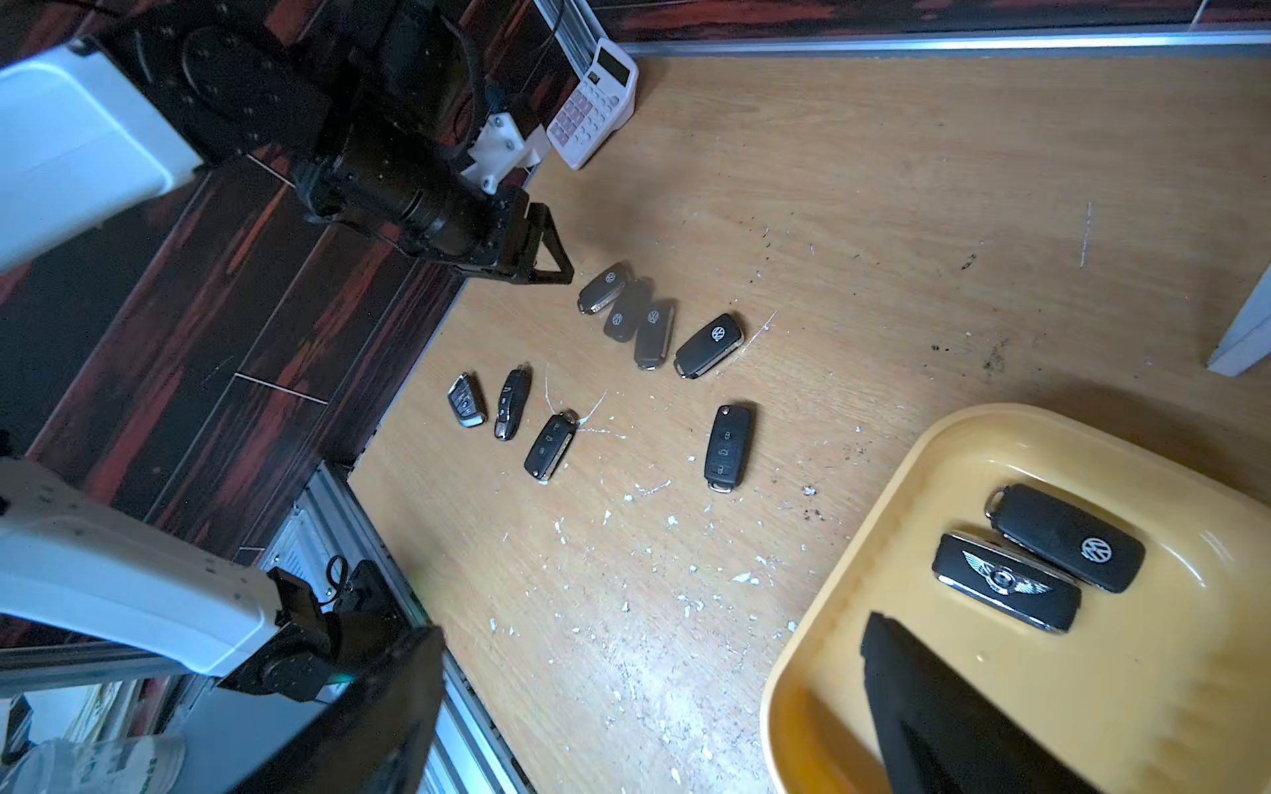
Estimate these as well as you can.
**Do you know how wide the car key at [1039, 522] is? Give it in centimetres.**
about 3 centimetres

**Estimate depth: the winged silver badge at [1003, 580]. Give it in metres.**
about 0.26 metres

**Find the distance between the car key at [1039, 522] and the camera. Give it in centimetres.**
about 26 centimetres

